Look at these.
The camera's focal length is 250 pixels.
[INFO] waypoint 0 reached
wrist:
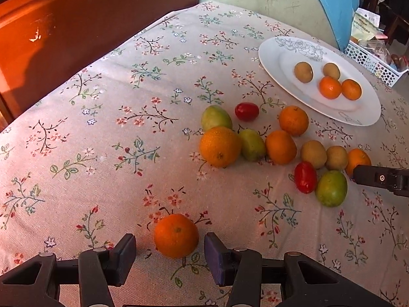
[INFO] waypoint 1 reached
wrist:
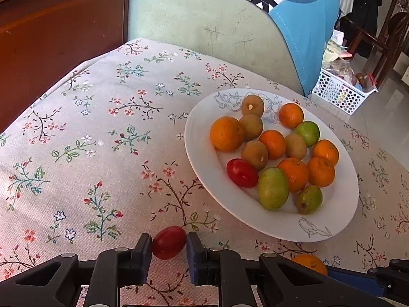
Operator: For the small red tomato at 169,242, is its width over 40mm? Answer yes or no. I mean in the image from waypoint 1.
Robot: no
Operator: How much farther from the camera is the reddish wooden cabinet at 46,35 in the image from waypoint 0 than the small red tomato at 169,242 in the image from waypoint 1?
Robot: 69mm
